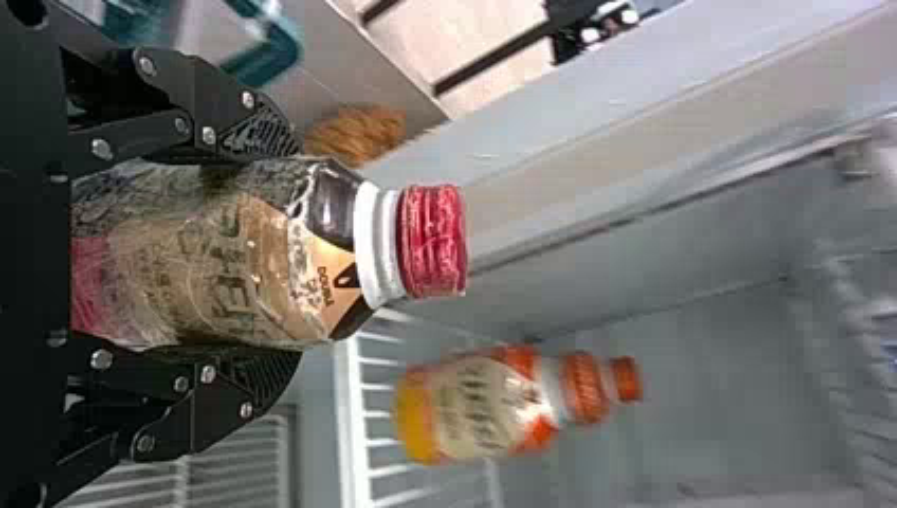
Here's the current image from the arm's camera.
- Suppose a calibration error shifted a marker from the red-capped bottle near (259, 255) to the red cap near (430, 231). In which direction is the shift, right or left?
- Right
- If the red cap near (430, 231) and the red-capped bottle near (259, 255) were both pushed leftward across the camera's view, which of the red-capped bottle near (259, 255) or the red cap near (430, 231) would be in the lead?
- The red-capped bottle
